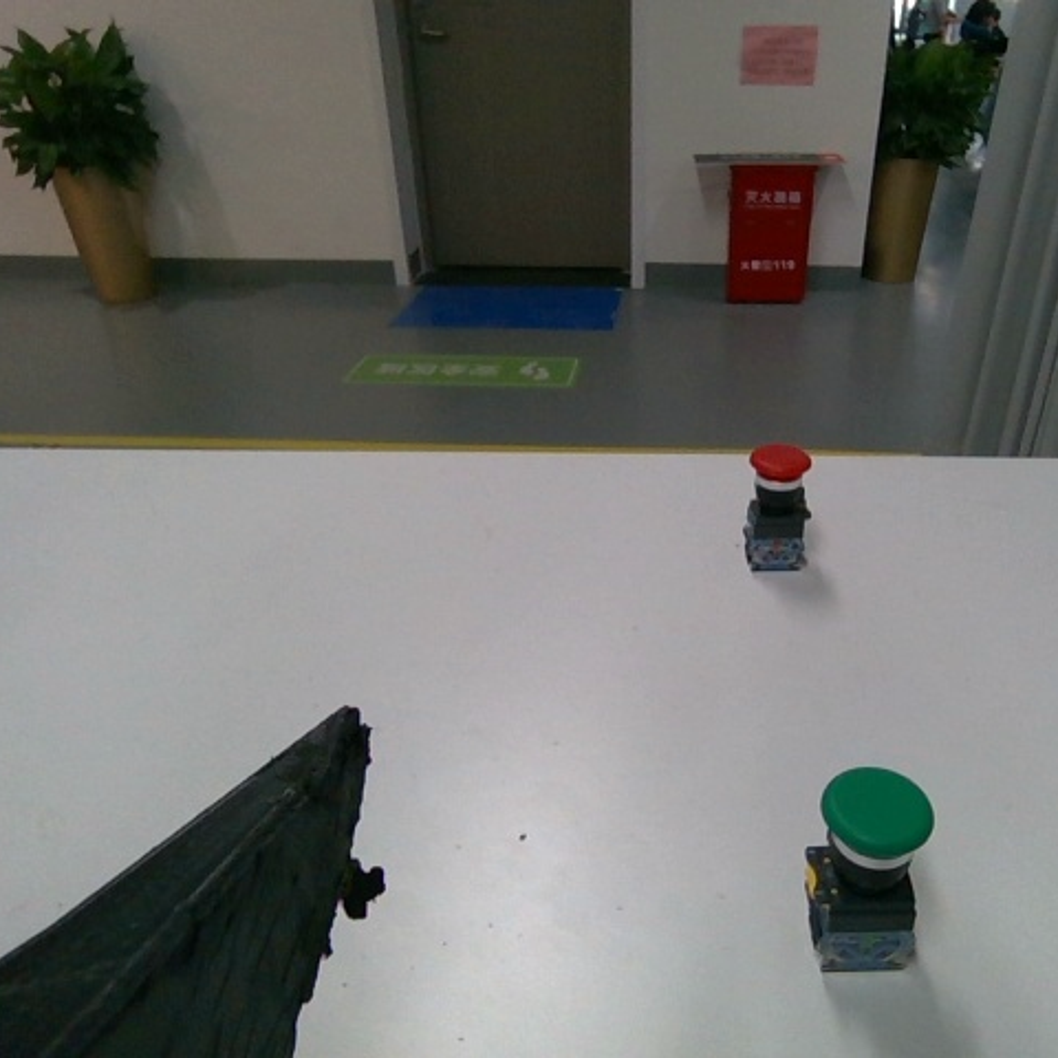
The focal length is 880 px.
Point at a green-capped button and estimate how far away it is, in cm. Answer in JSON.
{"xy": [878, 810], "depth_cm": 29.1}
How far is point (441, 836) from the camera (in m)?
0.376
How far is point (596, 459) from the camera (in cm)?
69.4
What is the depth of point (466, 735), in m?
0.431
